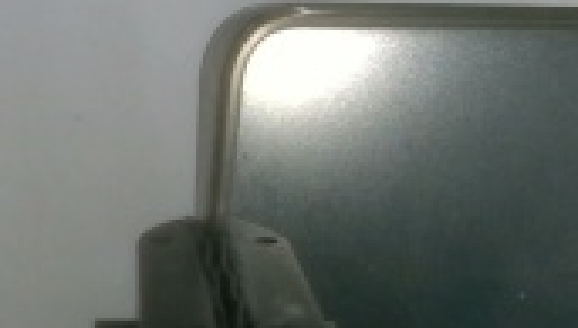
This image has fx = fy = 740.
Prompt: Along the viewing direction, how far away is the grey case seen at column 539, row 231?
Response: That's 5.7 in.

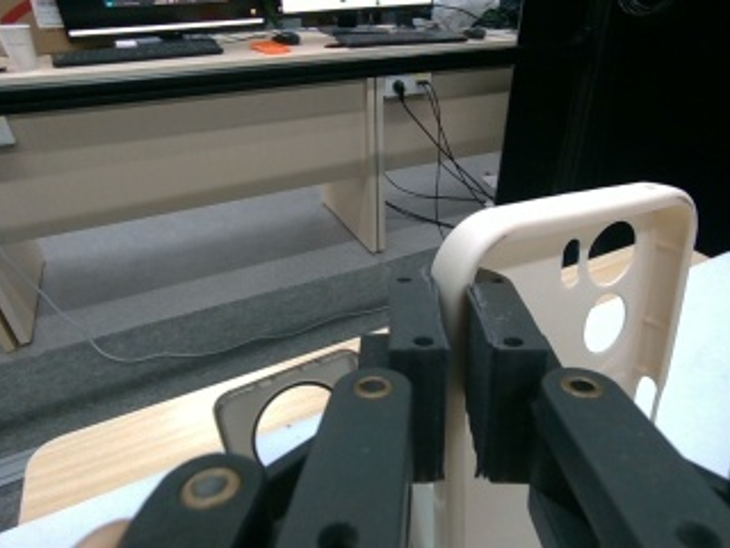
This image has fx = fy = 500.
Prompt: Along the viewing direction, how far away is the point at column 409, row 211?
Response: That's 88.5 in.

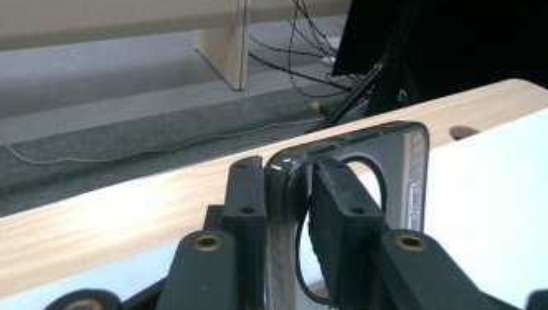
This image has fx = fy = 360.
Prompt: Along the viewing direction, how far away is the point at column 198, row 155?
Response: That's 55.1 in.

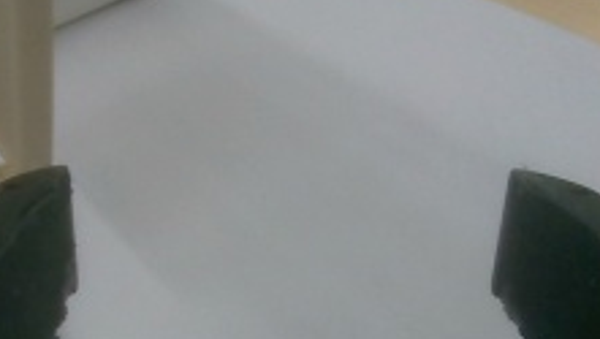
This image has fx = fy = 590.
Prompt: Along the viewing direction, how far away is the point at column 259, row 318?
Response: That's 9.4 in.

